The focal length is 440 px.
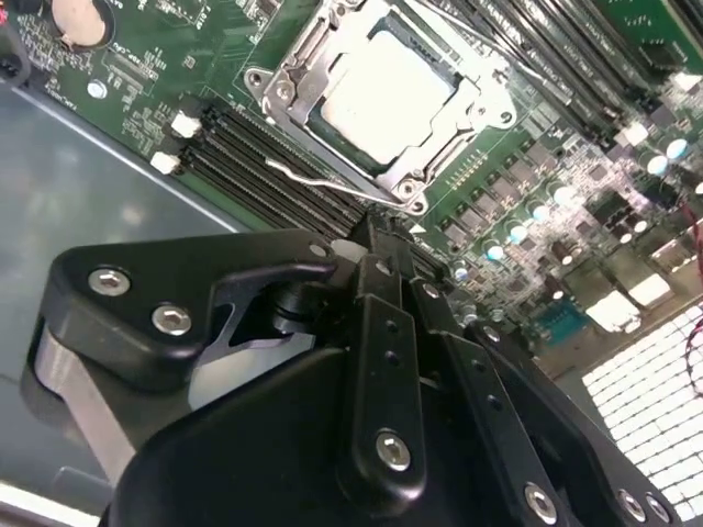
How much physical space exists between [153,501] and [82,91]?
19.6cm

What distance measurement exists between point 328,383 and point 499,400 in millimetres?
34

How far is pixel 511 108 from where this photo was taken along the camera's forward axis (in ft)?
0.609

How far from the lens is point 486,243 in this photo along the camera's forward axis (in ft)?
0.727

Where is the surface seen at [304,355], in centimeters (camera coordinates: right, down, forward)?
(-0.9, 1.8, 8.4)

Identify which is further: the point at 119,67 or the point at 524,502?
the point at 119,67

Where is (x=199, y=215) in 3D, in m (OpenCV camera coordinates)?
(-0.071, -0.022, 0.208)

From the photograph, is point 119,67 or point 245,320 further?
point 119,67

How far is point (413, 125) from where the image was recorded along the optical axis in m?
0.186

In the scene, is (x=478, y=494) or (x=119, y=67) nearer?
(x=478, y=494)

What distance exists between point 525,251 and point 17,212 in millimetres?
258

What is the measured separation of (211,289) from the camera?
0.081 m

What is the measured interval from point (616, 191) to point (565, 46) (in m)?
0.074

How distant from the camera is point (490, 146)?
19.6cm

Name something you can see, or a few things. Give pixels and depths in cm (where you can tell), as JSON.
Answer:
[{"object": "green motherboard", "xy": [208, 55], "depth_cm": 17.9}, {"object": "pale silver cpu", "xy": [388, 89], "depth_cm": 17.7}, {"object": "thin wire locking lever", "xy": [315, 181]}, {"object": "cpu cover", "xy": [433, 137], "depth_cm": 18.9}]

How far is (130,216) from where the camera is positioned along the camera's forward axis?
0.203m

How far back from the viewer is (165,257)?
82 millimetres

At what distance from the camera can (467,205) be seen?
21.2 centimetres
